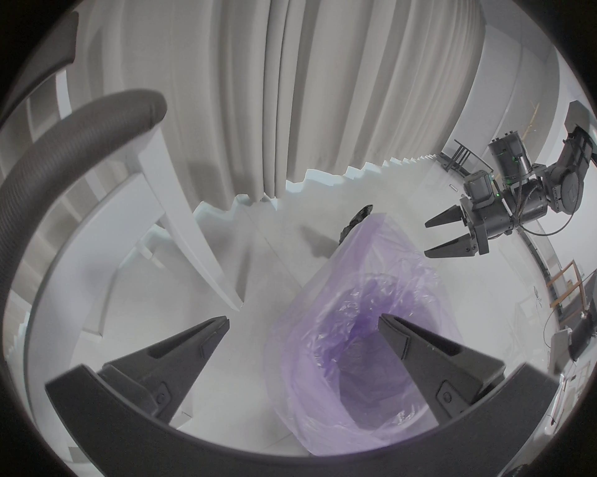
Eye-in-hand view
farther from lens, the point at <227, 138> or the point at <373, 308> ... The point at <227, 138>.
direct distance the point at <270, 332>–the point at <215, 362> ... 159 mm.
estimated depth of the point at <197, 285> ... 415 mm.
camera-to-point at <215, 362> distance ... 305 mm.
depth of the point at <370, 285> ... 219 mm.
